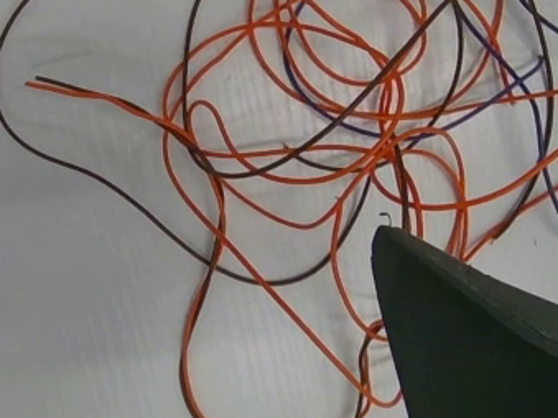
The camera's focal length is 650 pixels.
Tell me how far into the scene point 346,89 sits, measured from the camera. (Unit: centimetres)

26.7

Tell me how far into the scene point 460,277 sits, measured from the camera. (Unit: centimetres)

11.3

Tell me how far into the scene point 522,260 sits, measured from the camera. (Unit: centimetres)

29.0

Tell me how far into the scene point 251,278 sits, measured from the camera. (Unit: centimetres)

27.3

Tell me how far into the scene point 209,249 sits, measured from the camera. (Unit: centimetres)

26.9

